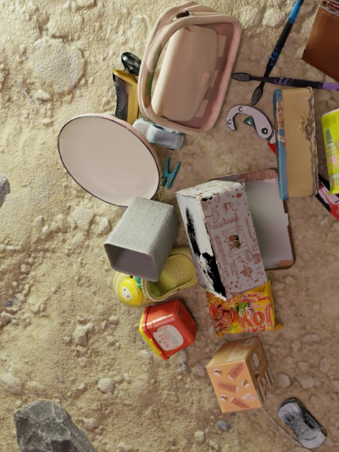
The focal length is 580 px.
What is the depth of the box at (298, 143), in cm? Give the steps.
Endpoints: (292, 88), (300, 198)
True size ≈ 17.1 cm
Size in the image = √((300 − 292)² + (198 − 88)²) = 110 px
Depth = focal length × true size / size in the image = 580 × 17.1 / 110 = 90.2 cm
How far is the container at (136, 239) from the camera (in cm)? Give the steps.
Endpoints: (157, 201), (126, 273)
True size ≈ 13.7 cm
Size in the image = √((157 − 126)² + (273 − 201)²) = 78 px
Depth = focal length × true size / size in the image = 580 × 13.7 / 78 = 101.9 cm
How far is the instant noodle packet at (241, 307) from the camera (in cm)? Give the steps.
Endpoints: (210, 317), (274, 303)
True size ≈ 11.7 cm
Size in the image = √((274 − 210)² + (317 − 303)²) = 66 px
Depth = focal length × true size / size in the image = 580 × 11.7 / 66 = 102.8 cm
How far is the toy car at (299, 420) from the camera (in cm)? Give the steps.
Endpoints: (282, 402), (320, 446)
True size ≈ 10.7 cm
Size in the image = √((320 − 282)² + (446 − 402)²) = 58 px
Depth = focal length × true size / size in the image = 580 × 10.7 / 58 = 107.0 cm
